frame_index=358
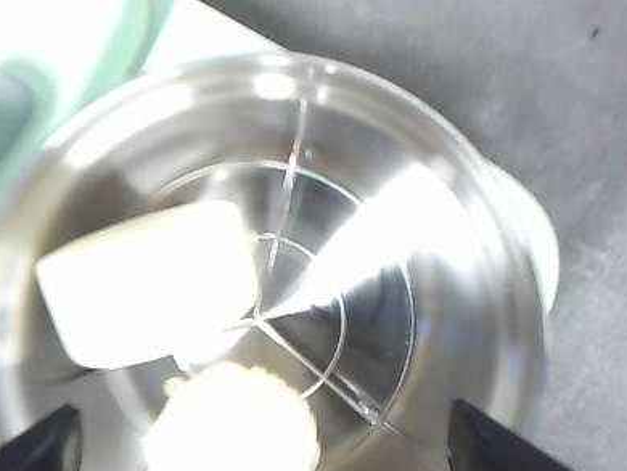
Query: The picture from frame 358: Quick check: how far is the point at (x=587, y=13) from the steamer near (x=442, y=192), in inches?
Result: 7.5 inches
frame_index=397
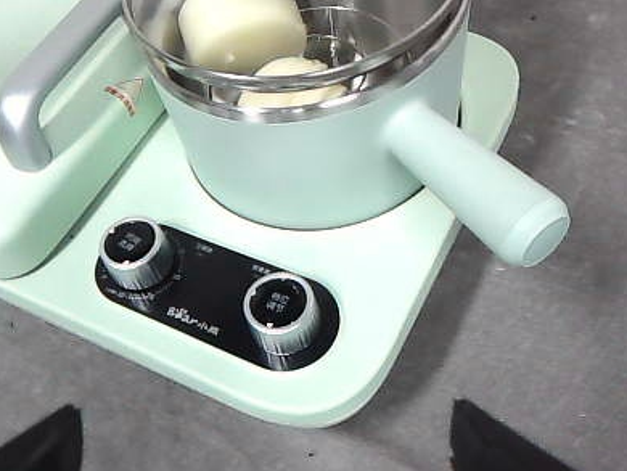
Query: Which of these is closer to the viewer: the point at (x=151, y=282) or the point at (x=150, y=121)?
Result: the point at (x=151, y=282)
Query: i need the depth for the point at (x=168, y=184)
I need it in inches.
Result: 15.6 inches
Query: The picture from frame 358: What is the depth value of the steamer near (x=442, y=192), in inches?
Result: 7.5 inches
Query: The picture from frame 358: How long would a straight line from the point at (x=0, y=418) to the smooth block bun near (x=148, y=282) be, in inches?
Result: 2.1 inches
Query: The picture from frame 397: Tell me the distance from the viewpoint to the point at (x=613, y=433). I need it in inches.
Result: 13.6 inches
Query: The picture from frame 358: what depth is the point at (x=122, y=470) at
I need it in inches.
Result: 8.7 inches
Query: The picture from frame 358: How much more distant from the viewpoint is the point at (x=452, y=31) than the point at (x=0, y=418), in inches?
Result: 5.6 inches
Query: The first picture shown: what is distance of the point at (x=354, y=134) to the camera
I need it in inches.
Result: 8.1 inches
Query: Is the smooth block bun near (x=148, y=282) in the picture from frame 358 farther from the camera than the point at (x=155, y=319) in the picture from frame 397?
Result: no
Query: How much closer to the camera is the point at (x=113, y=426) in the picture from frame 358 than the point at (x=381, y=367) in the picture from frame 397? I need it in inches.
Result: 3.7 inches
